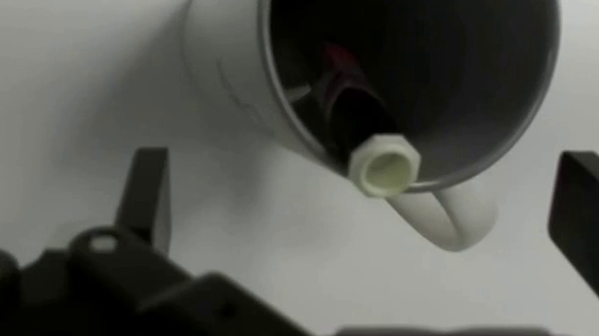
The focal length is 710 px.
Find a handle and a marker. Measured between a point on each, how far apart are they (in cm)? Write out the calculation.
Handle: at (475, 213), depth: about 21.2 cm
Marker: at (359, 118), depth: about 17.6 cm
Difference across the image: about 5.0 cm
Depth difference = 21.2 - 17.6 = 3.6 cm
Total distance = sqrt(difference across the image^2 + depth difference^2) = sqrt(5.0^2 + 3.6^2) = 6.2 cm
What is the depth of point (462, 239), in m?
0.218
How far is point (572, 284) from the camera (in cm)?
34.8
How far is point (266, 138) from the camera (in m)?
0.306
